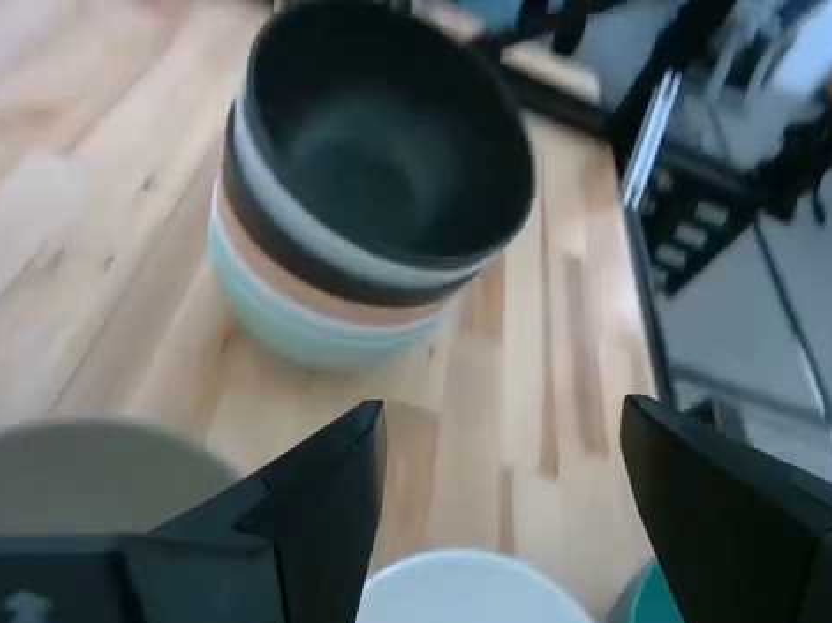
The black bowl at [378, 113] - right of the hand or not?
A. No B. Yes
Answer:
A
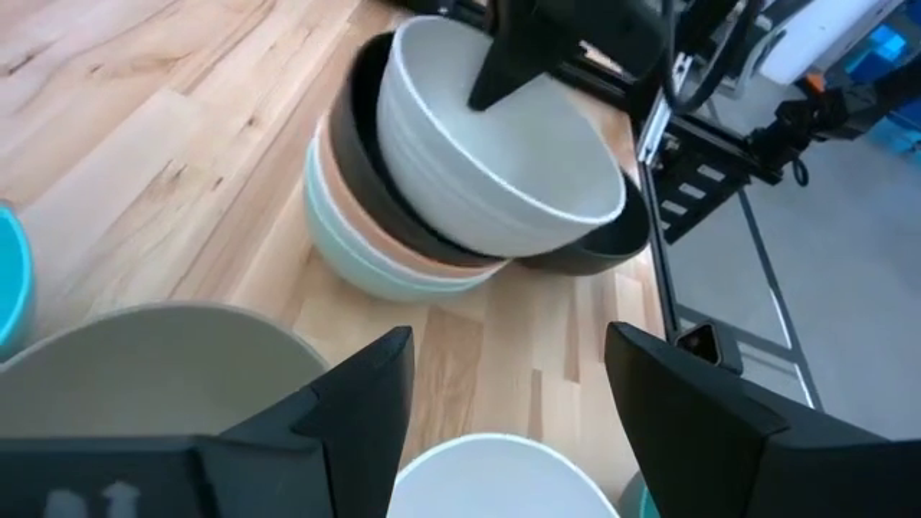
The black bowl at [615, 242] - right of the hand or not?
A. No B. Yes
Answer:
B
